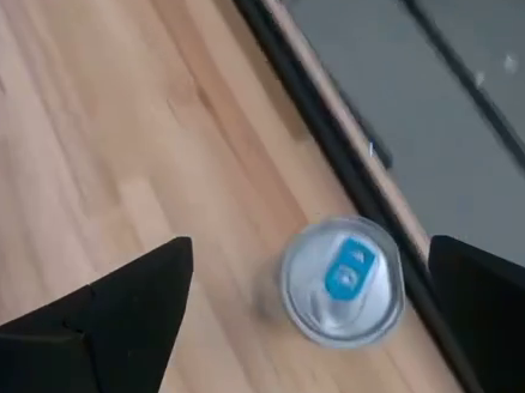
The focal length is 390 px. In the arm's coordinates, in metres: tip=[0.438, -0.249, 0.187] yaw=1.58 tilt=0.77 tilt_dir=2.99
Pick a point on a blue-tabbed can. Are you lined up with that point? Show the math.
Blue-tabbed can: pixel (342, 282)
Going straight down, the gripper lands at: (286, 278)
Error right in the image ~ 0.023 m
Error up in the image ~ -0.001 m
Image right, in the arm's axes = (cos(yaw), sin(yaw)) = (cos(1.58), sin(1.58)) = (-0.009, 1.000)
Image up, in the arm's axes = (-sin(yaw), cos(yaw)) = (-1.000, -0.009)
Move = error right * image right + error up * image up = 0.023 * (-0.009, 1.000) + (-0.001) * (-1.000, -0.009) = (0.001, 0.023) m
Goal = tip + move = (0.438, -0.249) + (0.001, 0.023) = (0.439, -0.226) m
Length of the move = sqrt(0.001**2 + 0.023**2) = 0.023 m
Lined up (within 0.02 m)? 0.023 >= 0.02, so no
